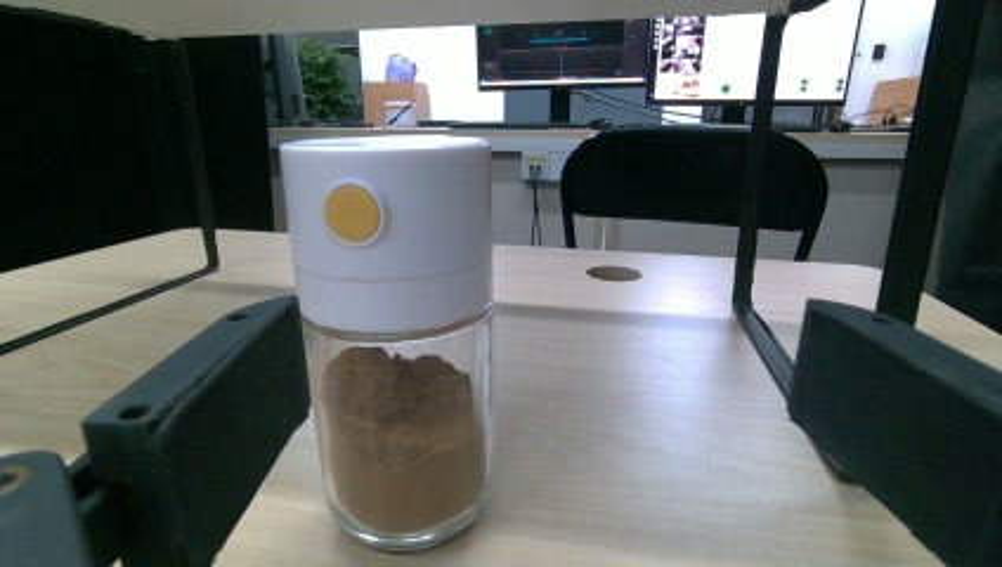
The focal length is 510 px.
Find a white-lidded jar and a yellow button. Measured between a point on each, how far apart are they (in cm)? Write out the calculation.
White-lidded jar: at (388, 194), depth ~ 12.6 cm
Yellow button: at (353, 213), depth ~ 12.6 cm
Difference across the image ~ 1.0 cm
Depth difference = 12.6 - 12.6 = 0.0 cm
Total distance = sqrt(difference across the image**2 + depth difference**2) = sqrt(1.0**2 + 0.0**2) = 1.0 cm
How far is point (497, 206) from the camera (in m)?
1.612
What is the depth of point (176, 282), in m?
0.437
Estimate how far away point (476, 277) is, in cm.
14.7
